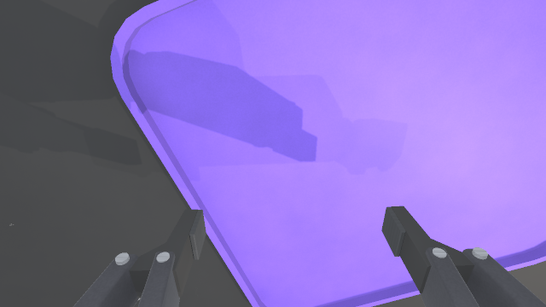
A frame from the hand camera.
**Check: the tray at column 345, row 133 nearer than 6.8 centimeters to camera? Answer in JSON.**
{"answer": false}

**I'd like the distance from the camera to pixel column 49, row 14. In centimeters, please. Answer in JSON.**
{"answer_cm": 13.2}

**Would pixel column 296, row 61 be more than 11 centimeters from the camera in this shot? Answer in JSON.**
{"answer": true}

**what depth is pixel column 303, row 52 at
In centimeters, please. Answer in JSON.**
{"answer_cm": 14.1}

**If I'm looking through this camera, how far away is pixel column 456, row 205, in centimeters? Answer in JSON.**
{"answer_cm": 19.0}

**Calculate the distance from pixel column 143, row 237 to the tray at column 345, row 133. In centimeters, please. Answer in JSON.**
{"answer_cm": 15.1}

